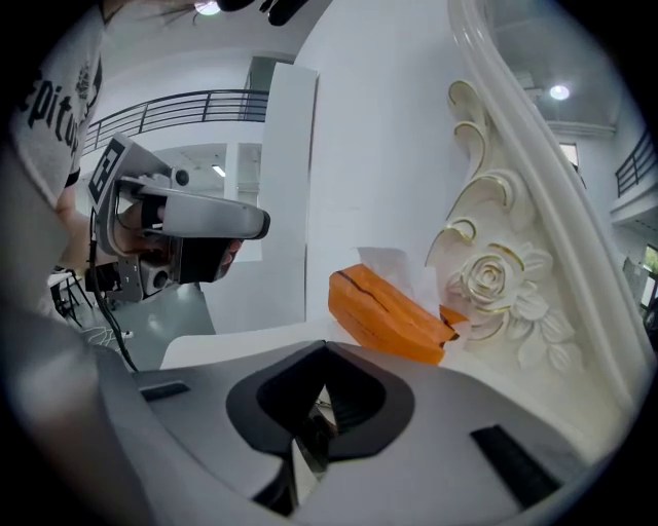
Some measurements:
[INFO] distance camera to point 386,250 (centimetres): 15
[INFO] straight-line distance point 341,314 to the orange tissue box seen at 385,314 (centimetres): 6
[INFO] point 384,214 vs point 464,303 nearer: point 464,303
